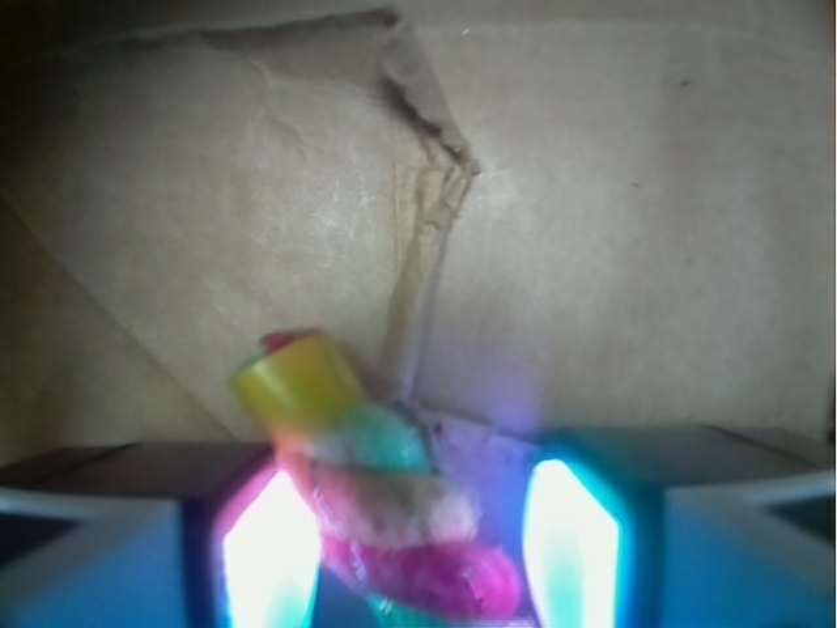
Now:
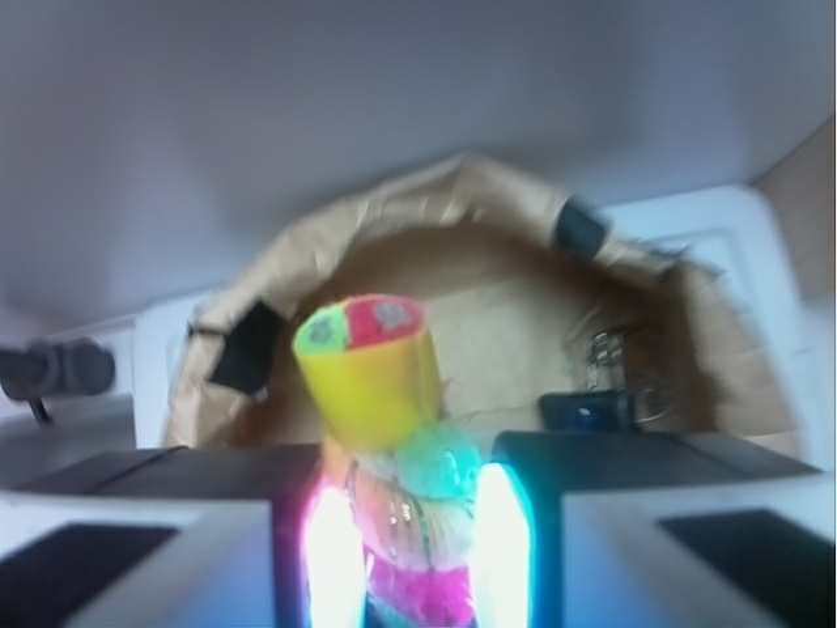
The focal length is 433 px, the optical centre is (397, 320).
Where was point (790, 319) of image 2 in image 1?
out of view
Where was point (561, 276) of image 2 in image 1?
out of view
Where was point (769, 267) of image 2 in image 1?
out of view
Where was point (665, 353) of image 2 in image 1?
out of view
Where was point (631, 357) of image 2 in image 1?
out of view
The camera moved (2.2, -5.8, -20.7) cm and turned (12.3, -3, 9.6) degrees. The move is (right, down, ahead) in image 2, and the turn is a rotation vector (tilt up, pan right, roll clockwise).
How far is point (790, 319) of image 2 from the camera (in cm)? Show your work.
In image 1: out of view, so can't triangulate
Estimated depth: about 24.9 cm
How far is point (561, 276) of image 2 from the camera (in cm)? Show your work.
In image 1: out of view, so can't triangulate
Estimated depth: about 26.5 cm
